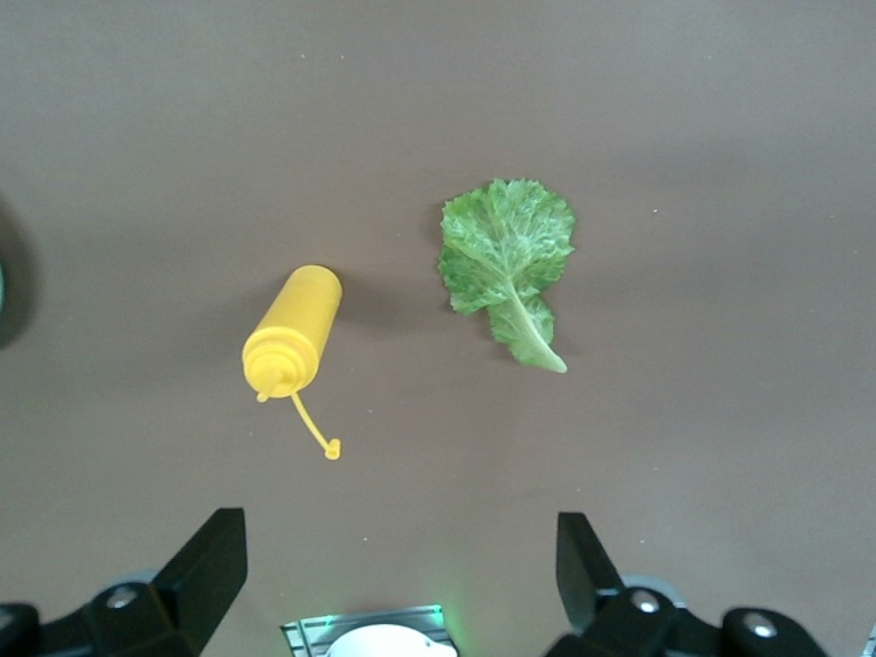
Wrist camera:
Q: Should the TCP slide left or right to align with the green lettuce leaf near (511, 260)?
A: right
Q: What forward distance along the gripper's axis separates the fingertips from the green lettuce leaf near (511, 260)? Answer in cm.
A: 28.1
